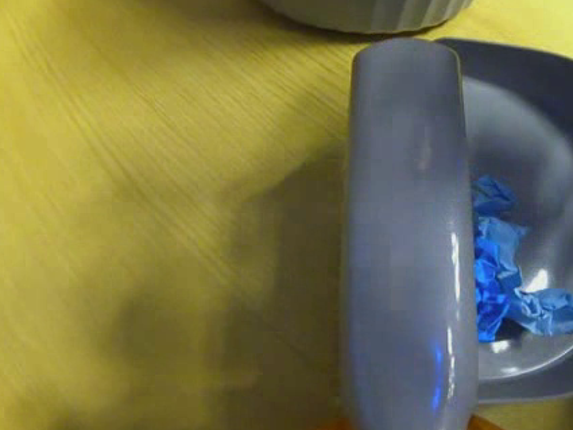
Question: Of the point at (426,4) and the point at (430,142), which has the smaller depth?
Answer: point at (430,142)

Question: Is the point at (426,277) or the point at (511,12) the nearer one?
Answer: point at (426,277)

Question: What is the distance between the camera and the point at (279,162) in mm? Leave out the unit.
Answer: 221

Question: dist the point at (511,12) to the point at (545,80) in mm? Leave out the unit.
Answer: 113

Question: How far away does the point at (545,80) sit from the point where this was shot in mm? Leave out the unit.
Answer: 184

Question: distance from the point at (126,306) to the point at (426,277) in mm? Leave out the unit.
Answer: 156

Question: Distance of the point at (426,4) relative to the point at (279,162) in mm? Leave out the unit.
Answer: 130

